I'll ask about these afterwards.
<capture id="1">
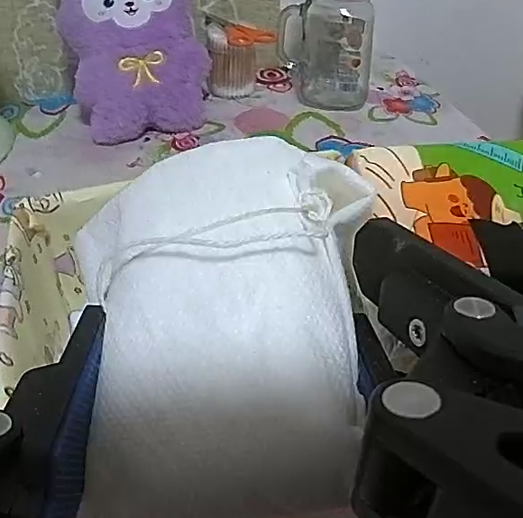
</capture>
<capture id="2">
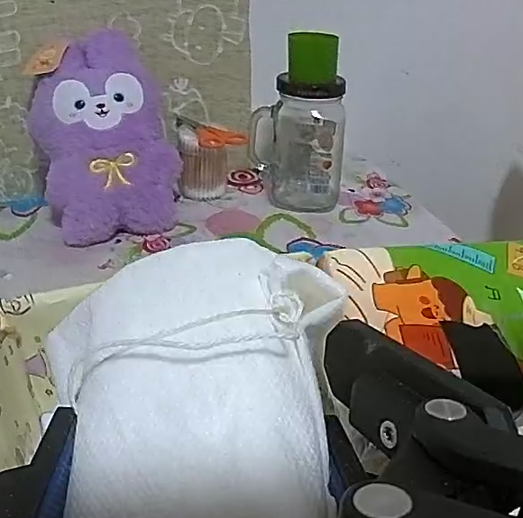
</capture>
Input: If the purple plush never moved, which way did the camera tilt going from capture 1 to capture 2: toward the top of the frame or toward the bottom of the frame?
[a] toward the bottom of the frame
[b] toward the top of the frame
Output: b
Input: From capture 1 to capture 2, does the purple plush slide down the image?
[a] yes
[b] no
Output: a
